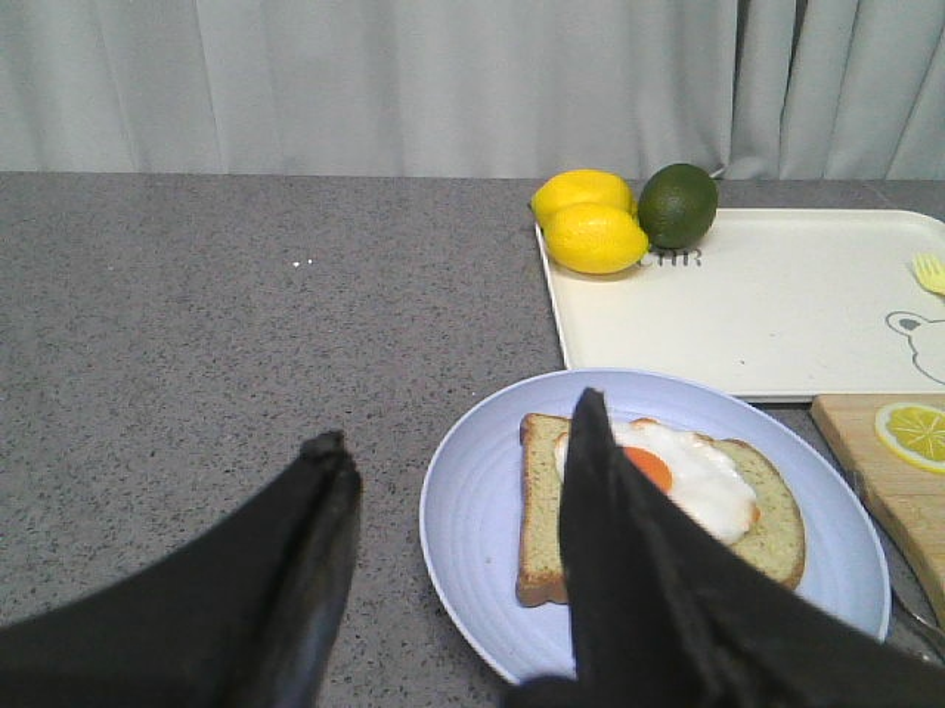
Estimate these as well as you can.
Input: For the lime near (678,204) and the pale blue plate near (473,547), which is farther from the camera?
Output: The lime.
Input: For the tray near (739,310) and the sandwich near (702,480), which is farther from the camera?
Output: The tray.
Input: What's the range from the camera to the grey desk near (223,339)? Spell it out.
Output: Fifty-two centimetres.
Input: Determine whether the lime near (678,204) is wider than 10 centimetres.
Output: No.
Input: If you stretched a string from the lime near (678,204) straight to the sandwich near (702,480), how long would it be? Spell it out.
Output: Thirty centimetres.
